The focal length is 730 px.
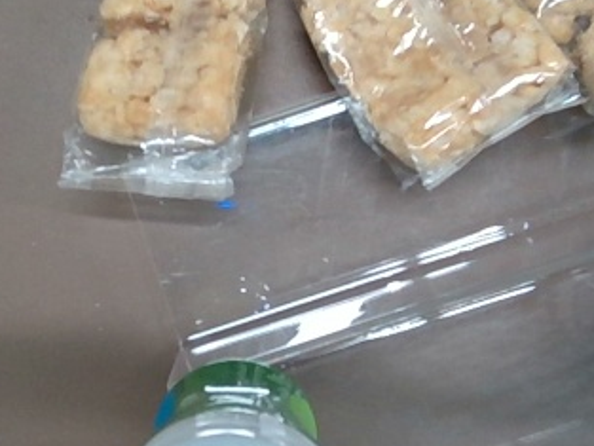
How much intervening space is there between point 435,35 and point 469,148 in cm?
4.5

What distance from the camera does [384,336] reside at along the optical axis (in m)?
0.317

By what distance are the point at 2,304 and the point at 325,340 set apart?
14.2cm

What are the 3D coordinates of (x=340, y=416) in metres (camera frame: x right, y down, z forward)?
(0.019, 0.085, 0.316)

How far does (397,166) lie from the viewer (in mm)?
301

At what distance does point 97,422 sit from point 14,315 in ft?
0.195

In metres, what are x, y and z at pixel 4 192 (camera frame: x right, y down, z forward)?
(-0.127, -0.013, 0.310)

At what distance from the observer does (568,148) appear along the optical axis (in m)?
0.321

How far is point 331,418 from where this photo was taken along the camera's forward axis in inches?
12.42

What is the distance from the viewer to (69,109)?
0.312 meters

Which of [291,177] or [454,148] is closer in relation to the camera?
[454,148]

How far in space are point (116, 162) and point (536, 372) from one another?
0.198 metres

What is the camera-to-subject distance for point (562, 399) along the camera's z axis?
321 mm

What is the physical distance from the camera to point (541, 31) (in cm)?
27.3

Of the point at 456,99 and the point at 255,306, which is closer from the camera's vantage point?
the point at 456,99

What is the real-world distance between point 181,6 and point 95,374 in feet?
0.516

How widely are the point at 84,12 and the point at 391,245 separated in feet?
0.540

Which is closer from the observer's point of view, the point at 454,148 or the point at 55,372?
the point at 454,148

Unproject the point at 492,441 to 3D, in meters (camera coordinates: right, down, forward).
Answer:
(0.085, 0.096, 0.319)

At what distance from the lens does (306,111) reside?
12.41 inches

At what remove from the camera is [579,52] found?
0.282 metres
